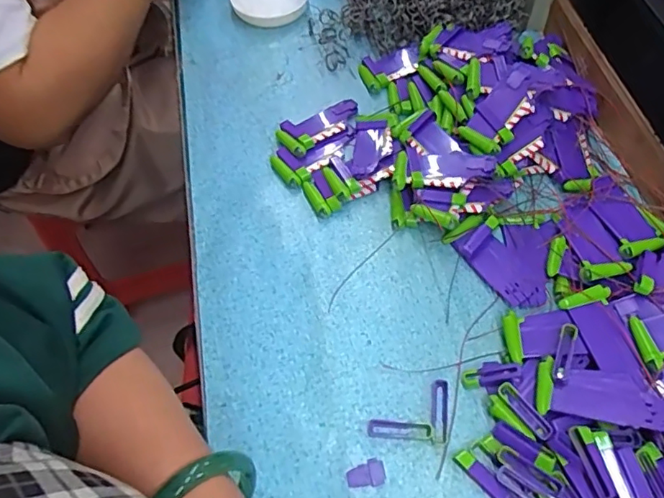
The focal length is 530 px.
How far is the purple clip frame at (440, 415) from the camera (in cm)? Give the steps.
Edge pixels: (439, 379), (439, 443)
Actual size ≈ 4.9 cm
Size in pixels = 443 − 379 = 64 px
Depth = focal length × actual size ÷ size in pixels = 530 × 4.9 ÷ 64 = 40.6 cm
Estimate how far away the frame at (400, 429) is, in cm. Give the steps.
Edge pixels: (366, 428), (433, 434)
Actual size ≈ 4.9 cm
Size in pixels = √((433 − 366)² + (434 − 428)²) = 67 px
Depth = focal length × actual size ÷ size in pixels = 530 × 4.9 ÷ 67 = 38.8 cm
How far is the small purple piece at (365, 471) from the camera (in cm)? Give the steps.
Edge pixels: (345, 474), (386, 474)
Actual size ≈ 2.9 cm
Size in pixels = 386 − 345 = 41 px
Depth = focal length × actual size ÷ size in pixels = 530 × 2.9 ÷ 41 = 37.5 cm
